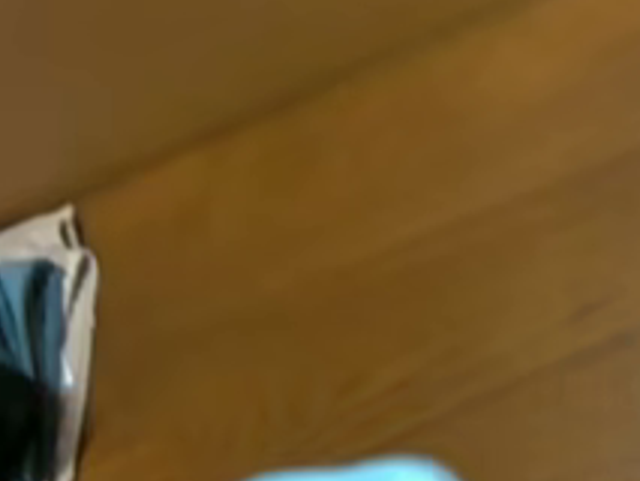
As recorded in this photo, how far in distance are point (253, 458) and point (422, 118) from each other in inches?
11.00

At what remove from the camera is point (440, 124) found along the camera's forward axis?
72.1 centimetres

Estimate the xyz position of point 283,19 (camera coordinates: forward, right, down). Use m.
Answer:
(0.746, -0.021, -0.159)

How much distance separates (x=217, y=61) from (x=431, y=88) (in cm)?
16.7

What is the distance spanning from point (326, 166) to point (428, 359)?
0.197m

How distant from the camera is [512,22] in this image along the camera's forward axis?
27.96 inches

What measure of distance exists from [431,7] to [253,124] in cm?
19.9

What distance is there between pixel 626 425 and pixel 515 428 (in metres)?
0.076

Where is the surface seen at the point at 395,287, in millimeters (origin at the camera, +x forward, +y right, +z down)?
(697, 56, 34)

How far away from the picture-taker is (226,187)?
0.851m

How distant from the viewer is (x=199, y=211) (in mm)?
861

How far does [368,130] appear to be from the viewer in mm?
766

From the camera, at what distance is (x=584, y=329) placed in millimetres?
586

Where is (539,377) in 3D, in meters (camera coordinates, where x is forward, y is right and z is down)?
(0.596, 0.138, 0.086)

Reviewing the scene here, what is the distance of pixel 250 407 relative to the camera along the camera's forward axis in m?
0.748

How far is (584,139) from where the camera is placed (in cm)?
63.5

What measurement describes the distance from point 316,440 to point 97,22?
0.334 meters

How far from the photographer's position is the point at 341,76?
803mm
